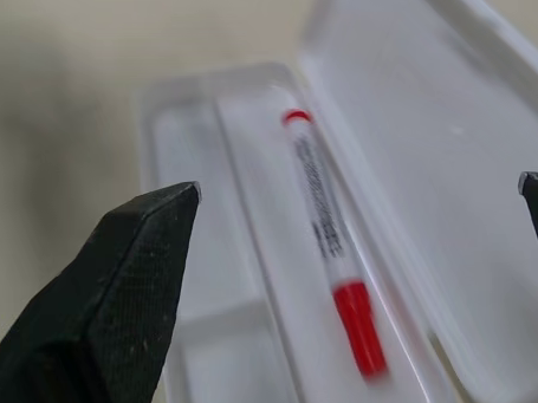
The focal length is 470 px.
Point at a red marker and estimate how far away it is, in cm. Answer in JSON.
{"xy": [342, 268], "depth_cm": 18.7}
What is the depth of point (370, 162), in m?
0.205
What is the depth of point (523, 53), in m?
0.137
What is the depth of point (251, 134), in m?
0.240
